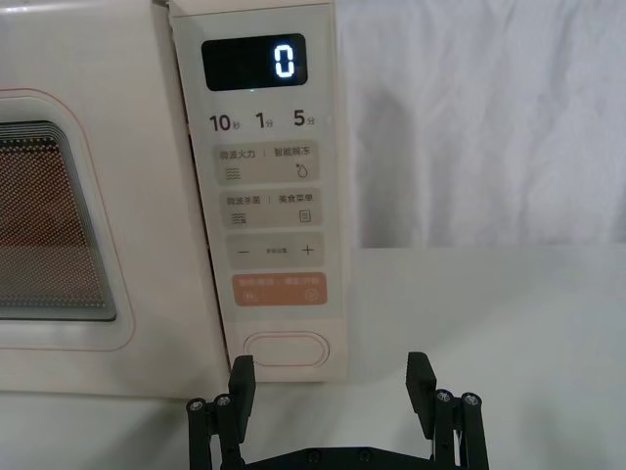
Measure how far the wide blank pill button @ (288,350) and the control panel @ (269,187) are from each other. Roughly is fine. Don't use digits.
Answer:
eleven centimetres
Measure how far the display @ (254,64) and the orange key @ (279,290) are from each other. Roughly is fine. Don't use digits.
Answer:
thirteen centimetres
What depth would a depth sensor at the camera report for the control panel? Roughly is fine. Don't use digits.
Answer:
twenty-two centimetres
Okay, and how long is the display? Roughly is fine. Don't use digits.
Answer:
five centimetres
